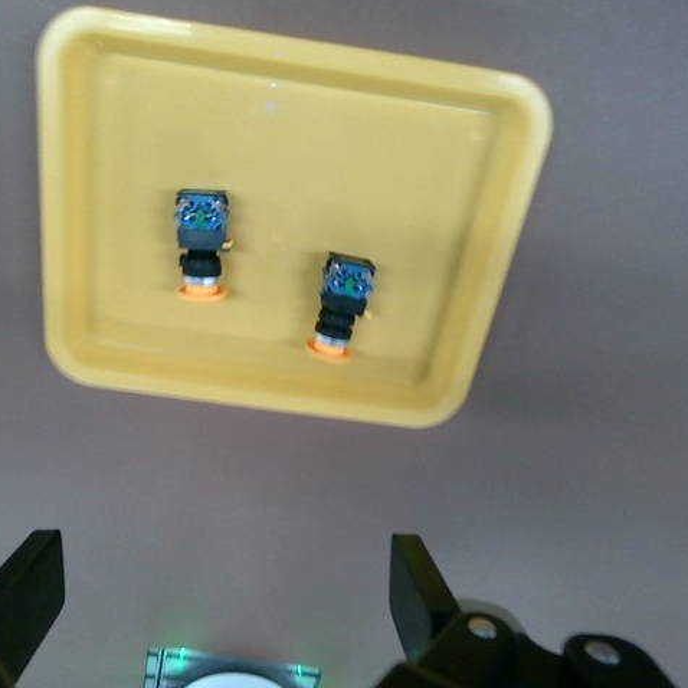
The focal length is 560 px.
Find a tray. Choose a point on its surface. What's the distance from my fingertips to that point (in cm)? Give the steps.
Where the fingertips would meet: pixel (233, 547), depth ≈ 16.4 cm
Tray: pixel (399, 161), depth ≈ 40.4 cm
Forward = object depth - fingertip depth = 40.4 - 16.4 = 24.0 cm
Right of the fingertips ≈ 10.5 cm
Down from the fingertips ≈ -19.3 cm
Total distance = √(forward² + right² + down²) = √(24.0² + 10.5² + (-19.3)²) = 32.5 cm
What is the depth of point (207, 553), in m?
0.555
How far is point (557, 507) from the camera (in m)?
0.526
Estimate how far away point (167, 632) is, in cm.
60.1
